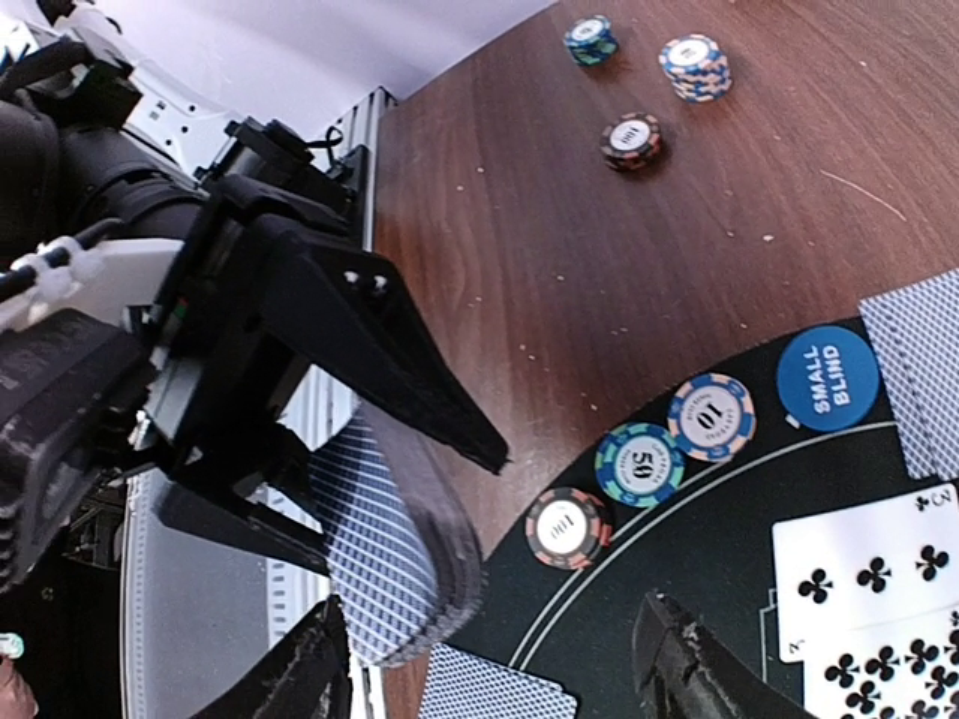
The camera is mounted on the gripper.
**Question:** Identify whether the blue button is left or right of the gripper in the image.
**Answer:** right

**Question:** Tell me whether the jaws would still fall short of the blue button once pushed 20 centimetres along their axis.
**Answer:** no

